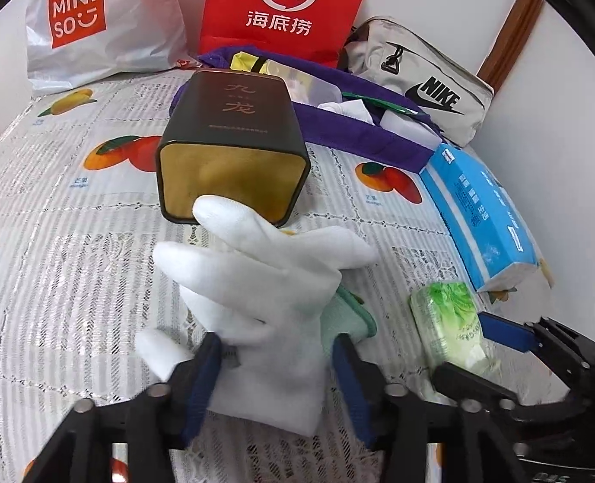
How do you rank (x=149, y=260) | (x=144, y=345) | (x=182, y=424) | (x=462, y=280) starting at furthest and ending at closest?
(x=462, y=280), (x=149, y=260), (x=144, y=345), (x=182, y=424)

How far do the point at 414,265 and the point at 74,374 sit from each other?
0.238 meters

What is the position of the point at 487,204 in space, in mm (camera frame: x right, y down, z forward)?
(180, -40, 204)

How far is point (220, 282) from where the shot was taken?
0.109 m

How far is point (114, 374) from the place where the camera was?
92 millimetres

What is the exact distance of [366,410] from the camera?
6.6cm

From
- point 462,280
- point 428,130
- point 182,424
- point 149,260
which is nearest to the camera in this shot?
point 182,424

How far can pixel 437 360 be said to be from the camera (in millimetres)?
137

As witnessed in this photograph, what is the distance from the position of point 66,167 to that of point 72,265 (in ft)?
0.347

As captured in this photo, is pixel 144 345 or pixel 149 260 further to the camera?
pixel 149 260

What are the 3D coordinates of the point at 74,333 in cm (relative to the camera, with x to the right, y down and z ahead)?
(-11.4, 4.4, 9.4)

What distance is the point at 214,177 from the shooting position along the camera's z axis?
133 mm

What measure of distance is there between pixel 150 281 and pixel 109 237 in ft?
0.142

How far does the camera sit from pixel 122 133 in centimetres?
19.2

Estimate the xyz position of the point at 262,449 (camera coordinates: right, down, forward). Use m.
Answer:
(-0.015, 0.096, 0.094)

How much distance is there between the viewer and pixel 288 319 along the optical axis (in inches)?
4.68

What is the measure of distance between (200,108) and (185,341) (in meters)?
0.127

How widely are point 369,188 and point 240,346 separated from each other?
0.186m

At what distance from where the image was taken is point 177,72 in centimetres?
29.4

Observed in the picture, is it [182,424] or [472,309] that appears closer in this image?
[182,424]

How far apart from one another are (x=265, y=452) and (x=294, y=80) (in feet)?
1.160

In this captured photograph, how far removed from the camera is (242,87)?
159mm
